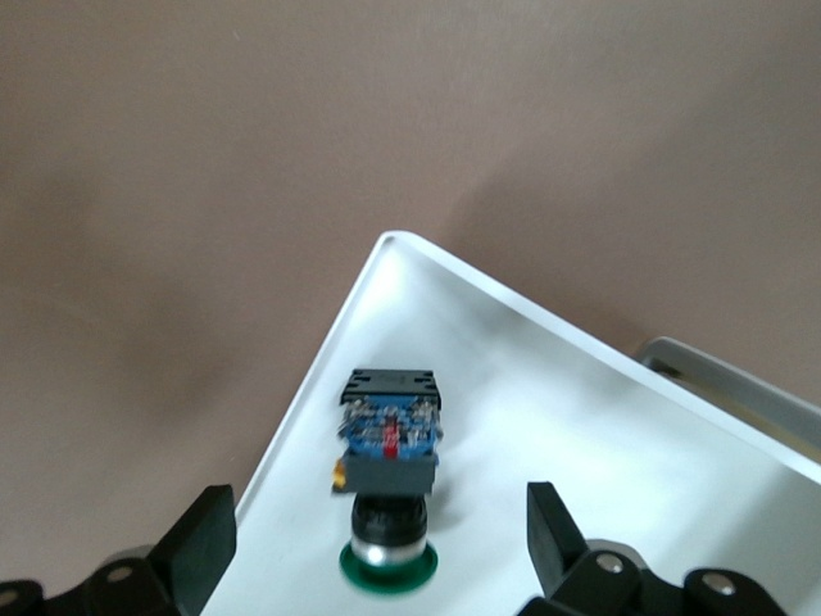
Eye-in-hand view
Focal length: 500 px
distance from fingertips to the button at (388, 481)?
2.4cm.

